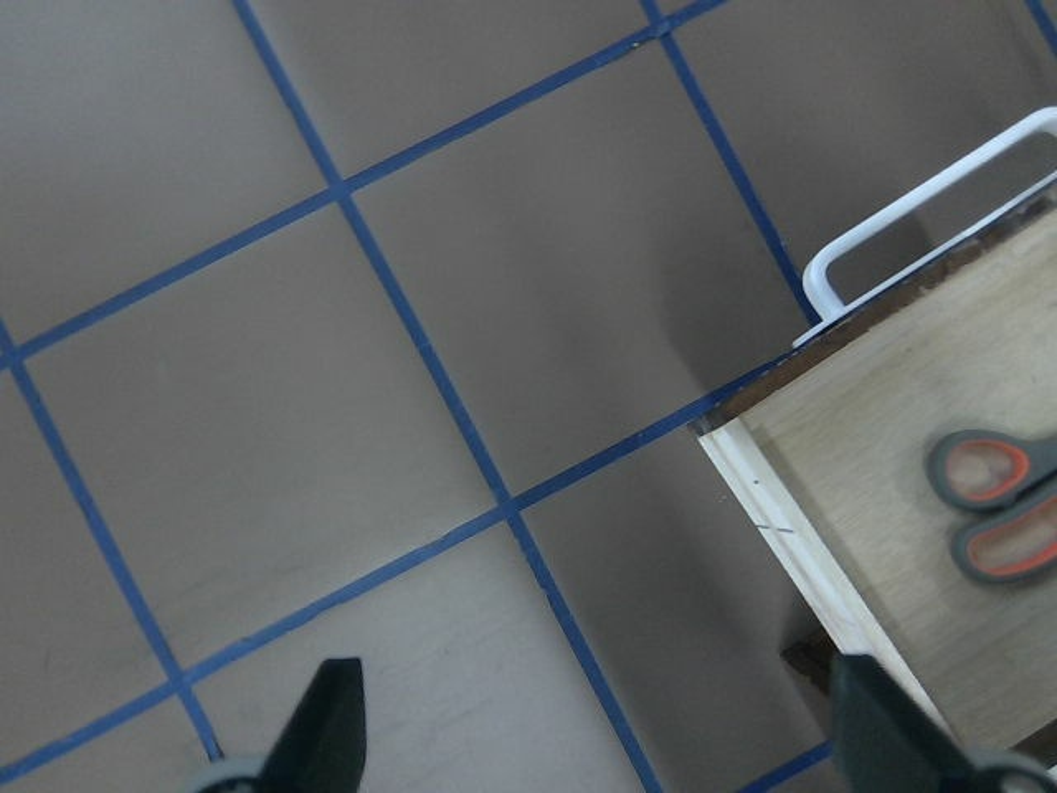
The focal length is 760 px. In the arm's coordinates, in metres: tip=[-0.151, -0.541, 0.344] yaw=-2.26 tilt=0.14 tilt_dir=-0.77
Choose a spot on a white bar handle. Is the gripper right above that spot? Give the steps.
White bar handle: pixel (820, 293)
Spot straight below the gripper: (546, 504)
Gap right in the image ~ 0.130 m
Gap up in the image ~ 0.115 m
Image right, in the arm's axes = (cos(yaw), sin(yaw)) = (cos(-2.26), sin(-2.26)) = (-0.636, -0.772)
Image up, in the arm's axes = (-sin(yaw), cos(yaw)) = (0.772, -0.636)
Move = gap right * image right + gap up * image up = 0.130 * (-0.636, -0.772) + 0.115 * (0.772, -0.636) = (0.006, -0.174) m
New position = tip + move = (-0.151, -0.541) + (0.006, -0.174) = (-0.145, -0.715) m
Length of the move = sqrt(0.006**2 + (-0.174)**2) = 0.174 m
Lined up (within 0.02 m)? 0.174 >= 0.02, so no
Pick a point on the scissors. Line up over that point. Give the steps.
Scissors: pixel (988, 471)
Spot straight below the gripper: (546, 504)
Gap right in the image ~ 0.226 m
Gap up in the image ~ 0.027 m
Image right, in the arm's axes = (cos(yaw), sin(yaw)) = (cos(-2.26), sin(-2.26)) = (-0.636, -0.772)
Image up, in the arm's axes = (-sin(yaw), cos(yaw)) = (0.772, -0.636)
Move = gap right * image right + gap up * image up = 0.226 * (-0.636, -0.772) + 0.027 * (0.772, -0.636) = (-0.123, -0.192) m
New position = tip + move = (-0.151, -0.541) + (-0.123, -0.192) = (-0.274, -0.733) m
Length of the move = sqrt((-0.123)**2 + (-0.192)**2) = 0.228 m
Already lined up (within 0.02 m)? 0.228 >= 0.02, so no
